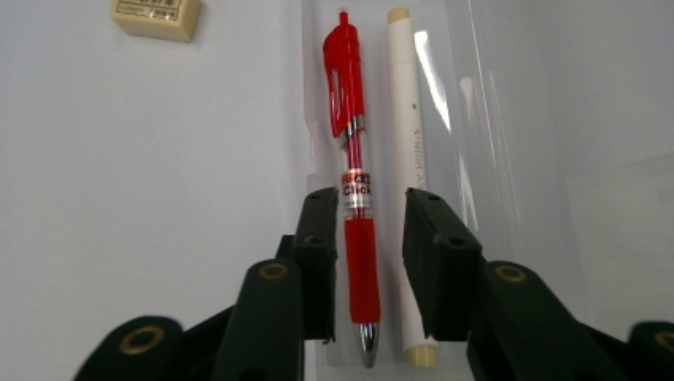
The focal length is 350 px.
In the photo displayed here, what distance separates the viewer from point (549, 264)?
140 mm

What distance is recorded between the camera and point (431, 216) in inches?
3.24

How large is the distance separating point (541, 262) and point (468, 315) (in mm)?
87

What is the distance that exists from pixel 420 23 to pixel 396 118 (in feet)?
0.184

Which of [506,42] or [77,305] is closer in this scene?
[77,305]

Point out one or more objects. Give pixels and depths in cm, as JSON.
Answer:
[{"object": "cream pen", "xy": [410, 159], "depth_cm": 13.5}, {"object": "red pen", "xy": [355, 172], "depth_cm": 13.5}]

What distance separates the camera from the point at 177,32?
0.505 ft

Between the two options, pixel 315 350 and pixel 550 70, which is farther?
pixel 550 70

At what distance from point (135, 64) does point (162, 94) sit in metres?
0.021

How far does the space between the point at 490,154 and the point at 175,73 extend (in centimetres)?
14.5

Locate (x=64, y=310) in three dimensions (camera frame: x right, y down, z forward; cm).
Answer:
(-10.8, 4.8, 13.7)

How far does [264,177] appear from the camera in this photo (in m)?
0.147

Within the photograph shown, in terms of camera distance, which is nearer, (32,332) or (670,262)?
(670,262)

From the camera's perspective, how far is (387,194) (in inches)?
5.73

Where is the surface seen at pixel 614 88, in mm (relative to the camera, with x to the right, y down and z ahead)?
(126, -46, 155)

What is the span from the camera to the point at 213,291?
13.8cm

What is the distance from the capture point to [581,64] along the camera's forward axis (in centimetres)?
15.8

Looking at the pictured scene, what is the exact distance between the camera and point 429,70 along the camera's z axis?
157mm
